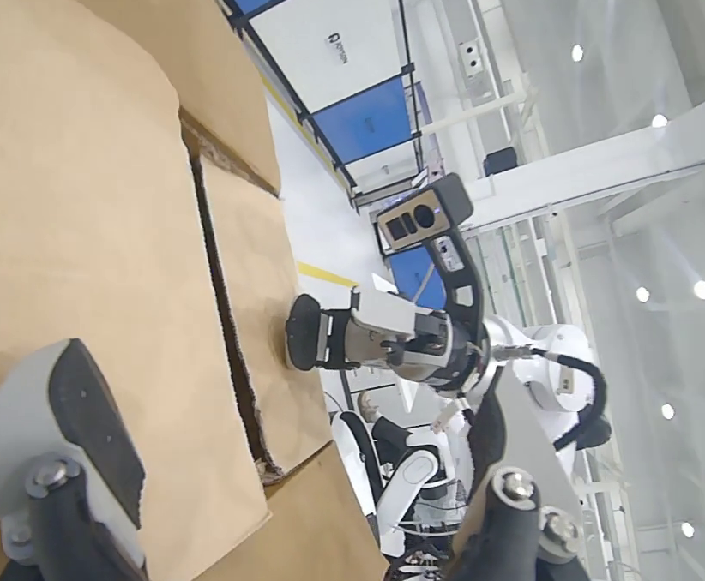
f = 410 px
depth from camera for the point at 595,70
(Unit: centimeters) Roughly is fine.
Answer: 542 centimeters.
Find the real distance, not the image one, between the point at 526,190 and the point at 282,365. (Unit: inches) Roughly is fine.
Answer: 225 inches.
